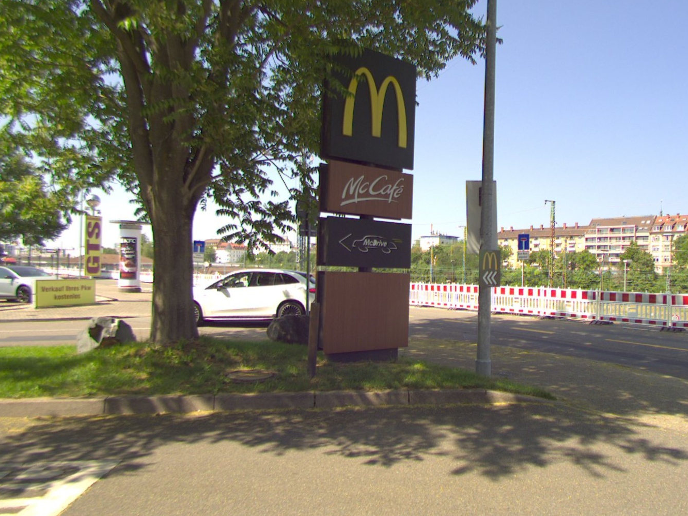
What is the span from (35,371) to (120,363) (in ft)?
2.80

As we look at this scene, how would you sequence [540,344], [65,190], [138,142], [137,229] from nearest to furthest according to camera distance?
[138,142]
[65,190]
[540,344]
[137,229]

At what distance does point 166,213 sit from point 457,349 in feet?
19.2

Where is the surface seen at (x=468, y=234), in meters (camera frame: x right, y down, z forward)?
(1.72, -0.31, 6.92)

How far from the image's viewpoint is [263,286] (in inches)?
609

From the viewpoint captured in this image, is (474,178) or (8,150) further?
(8,150)

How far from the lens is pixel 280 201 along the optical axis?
26.2 ft

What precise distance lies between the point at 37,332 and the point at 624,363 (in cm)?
1454

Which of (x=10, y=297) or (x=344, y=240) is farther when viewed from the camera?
(x=10, y=297)

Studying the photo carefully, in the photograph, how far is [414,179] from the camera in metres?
7.75

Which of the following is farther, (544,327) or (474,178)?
(544,327)

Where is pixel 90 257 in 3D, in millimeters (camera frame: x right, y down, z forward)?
(-11202, -1, 24187)

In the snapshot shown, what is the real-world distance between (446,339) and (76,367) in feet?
24.2

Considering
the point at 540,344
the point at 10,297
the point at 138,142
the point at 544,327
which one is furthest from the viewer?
the point at 10,297

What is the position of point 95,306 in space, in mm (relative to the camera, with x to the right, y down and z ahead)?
(-10344, 1972, 22745)

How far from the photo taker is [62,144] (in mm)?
10203

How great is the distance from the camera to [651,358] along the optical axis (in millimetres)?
9669

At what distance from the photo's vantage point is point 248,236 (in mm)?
8221

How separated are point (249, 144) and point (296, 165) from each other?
2.64 feet

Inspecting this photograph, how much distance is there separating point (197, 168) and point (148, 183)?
648mm

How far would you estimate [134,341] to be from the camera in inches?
296

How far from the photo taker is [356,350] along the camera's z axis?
731 centimetres

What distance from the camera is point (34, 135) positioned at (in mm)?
10172
